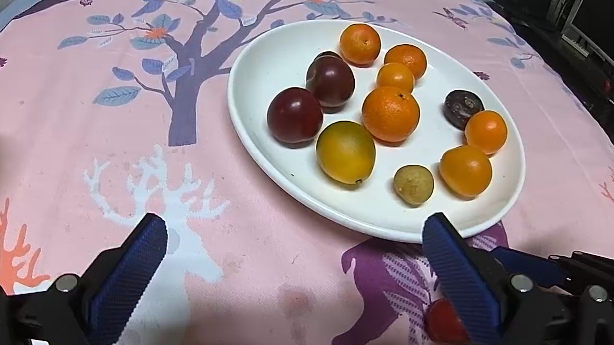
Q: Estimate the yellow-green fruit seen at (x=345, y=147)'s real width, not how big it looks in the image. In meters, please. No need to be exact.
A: I'd estimate 0.04 meters.
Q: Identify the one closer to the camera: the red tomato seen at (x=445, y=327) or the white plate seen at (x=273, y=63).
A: Pretty sure it's the red tomato.
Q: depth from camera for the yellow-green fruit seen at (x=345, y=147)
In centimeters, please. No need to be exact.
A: Roughly 19 centimeters.
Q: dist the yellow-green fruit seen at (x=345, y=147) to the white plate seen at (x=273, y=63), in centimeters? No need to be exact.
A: The distance is about 12 centimeters.
